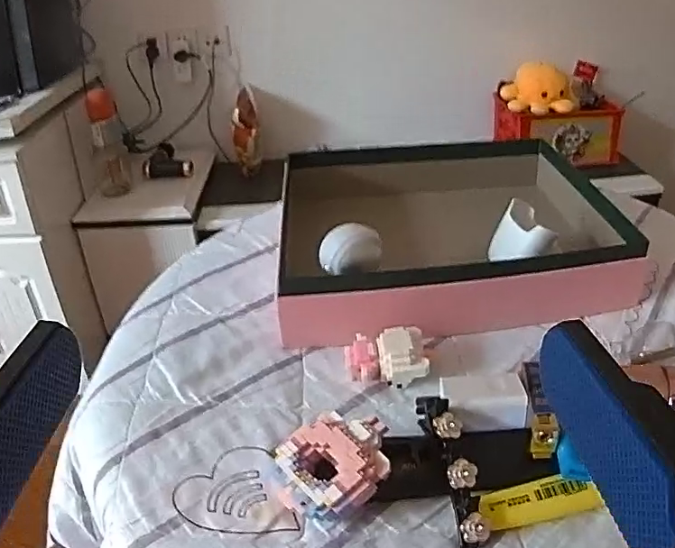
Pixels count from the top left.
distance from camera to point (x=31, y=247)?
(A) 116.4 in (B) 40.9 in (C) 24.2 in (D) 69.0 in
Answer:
B
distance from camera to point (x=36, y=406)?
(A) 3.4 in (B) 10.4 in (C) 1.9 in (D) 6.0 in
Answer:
A
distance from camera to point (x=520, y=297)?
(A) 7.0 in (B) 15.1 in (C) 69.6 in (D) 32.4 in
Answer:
B
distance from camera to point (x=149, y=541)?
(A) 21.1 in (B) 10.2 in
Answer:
B
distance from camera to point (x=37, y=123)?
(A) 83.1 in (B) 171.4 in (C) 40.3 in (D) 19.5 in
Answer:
C
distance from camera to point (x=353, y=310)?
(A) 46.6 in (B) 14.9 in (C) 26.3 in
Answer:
B
